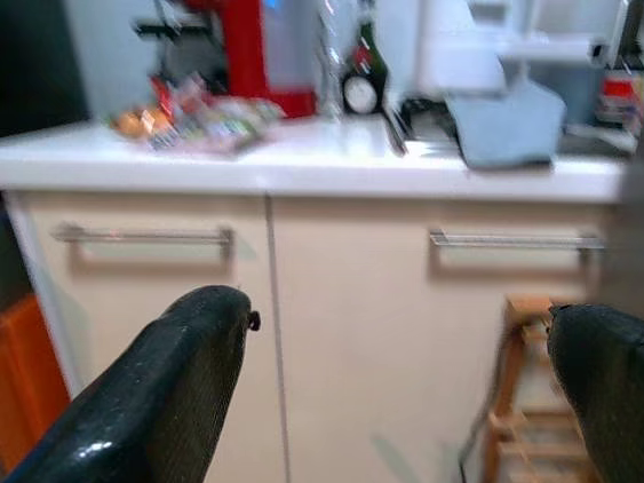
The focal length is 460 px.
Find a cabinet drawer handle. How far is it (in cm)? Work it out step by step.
Location: (72, 234)
Edge pixels: (57, 227), (233, 242)
Apparent size = sqrt((233 - 57)^2 + (242 - 227)^2) = 177 px
True size ≈ 20.4 cm
Distance = focal length * true size / apparent size = 460 * 20.4 / 177 = 53.0 cm
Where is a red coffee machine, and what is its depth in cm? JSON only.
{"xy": [268, 42], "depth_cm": 77.5}
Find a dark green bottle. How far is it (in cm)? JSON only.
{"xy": [364, 77], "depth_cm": 88.8}
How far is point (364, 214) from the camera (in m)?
0.52
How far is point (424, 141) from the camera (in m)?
0.55
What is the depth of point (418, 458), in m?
0.68
